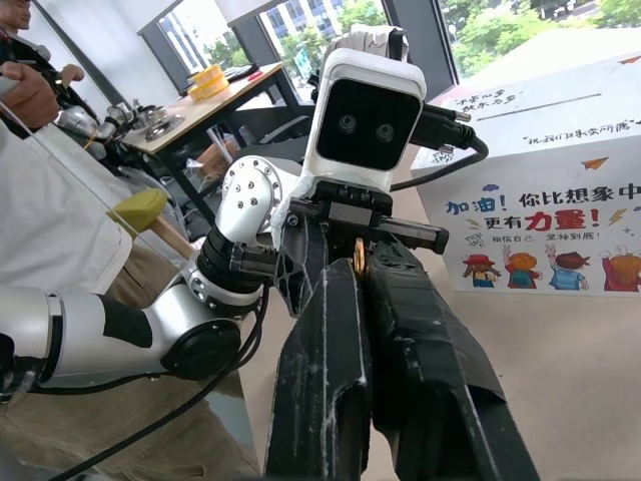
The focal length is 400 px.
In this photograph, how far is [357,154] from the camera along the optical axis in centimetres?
17.9

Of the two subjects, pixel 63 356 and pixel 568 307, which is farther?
pixel 568 307

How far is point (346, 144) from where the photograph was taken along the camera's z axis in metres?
0.18

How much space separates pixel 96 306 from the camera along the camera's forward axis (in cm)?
27.7

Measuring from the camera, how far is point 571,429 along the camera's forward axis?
254 mm

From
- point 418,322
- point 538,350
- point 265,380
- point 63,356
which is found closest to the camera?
point 418,322

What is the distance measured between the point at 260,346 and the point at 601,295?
1.106 feet

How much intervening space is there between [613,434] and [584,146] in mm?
179

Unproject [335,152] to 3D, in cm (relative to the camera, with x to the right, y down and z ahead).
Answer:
(0.8, -4.0, 17.9)

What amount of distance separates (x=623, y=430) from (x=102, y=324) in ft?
1.13

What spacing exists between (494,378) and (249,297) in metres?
0.28

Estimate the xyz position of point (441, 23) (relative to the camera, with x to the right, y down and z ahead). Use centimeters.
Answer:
(41.0, -72.5, 130.0)

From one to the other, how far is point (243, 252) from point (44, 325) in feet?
0.45

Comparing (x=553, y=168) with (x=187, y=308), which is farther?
(x=187, y=308)

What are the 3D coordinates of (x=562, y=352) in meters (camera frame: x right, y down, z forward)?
(0.183, 0.083, 0.293)

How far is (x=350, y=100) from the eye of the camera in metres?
0.16

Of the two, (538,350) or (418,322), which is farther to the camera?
(538,350)

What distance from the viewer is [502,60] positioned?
2.228 feet

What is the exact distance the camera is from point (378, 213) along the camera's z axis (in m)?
0.17

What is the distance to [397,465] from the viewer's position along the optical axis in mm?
66

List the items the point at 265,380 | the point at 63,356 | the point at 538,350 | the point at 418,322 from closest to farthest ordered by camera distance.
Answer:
1. the point at 418,322
2. the point at 63,356
3. the point at 538,350
4. the point at 265,380

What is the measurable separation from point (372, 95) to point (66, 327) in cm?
23.8

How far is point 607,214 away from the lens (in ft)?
0.85
